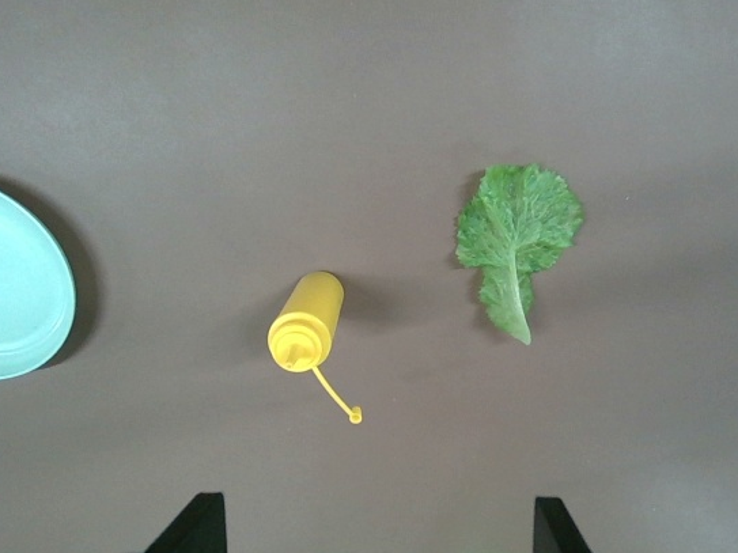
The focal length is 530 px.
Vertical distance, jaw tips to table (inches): 14.8
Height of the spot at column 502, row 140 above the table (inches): 0.0
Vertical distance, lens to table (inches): 20.1
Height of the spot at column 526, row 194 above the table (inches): 0.6
